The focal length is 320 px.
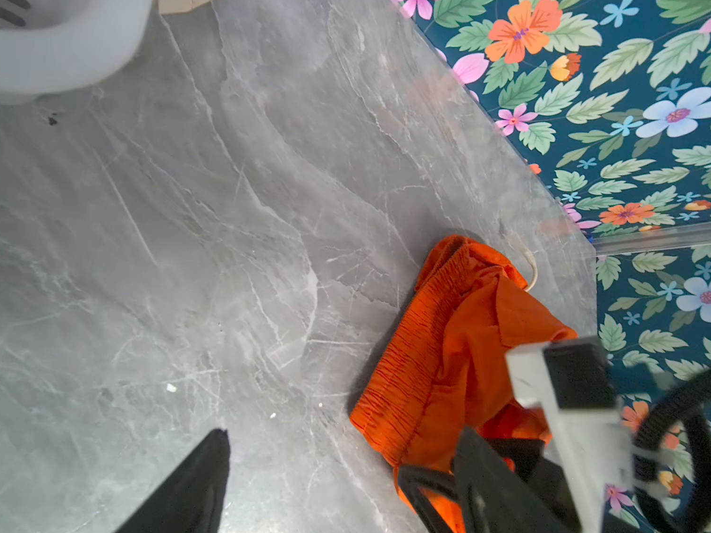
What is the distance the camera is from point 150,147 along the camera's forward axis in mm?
185

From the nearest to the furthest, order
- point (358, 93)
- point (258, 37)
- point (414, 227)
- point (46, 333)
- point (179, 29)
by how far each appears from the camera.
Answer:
point (46, 333) → point (179, 29) → point (258, 37) → point (358, 93) → point (414, 227)

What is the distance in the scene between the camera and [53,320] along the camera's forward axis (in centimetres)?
15.1

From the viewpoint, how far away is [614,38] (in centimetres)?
39.0

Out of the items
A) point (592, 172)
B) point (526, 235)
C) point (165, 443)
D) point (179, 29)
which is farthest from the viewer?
point (592, 172)

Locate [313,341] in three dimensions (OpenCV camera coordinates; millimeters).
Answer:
(-33, 54, 245)

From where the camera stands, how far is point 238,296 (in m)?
0.211

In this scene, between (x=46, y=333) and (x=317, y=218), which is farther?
(x=317, y=218)

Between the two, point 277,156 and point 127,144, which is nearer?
point 127,144

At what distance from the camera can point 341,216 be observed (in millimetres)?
274

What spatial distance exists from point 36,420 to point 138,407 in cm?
4.1

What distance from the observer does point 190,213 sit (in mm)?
196

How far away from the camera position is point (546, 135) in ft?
1.754

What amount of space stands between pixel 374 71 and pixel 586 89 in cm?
33.5

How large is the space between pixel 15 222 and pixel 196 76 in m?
0.128

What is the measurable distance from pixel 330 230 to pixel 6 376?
0.202 meters

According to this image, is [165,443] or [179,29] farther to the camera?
[179,29]

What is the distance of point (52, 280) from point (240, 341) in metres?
0.101

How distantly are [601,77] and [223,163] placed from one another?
50.5 cm

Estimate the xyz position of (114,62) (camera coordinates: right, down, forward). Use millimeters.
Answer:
(-71, -57, 91)

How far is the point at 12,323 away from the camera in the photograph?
5.57 inches

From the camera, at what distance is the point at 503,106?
498 mm

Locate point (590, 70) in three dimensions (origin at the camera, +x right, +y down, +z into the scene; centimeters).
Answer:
(31.1, -24.2, 42.8)
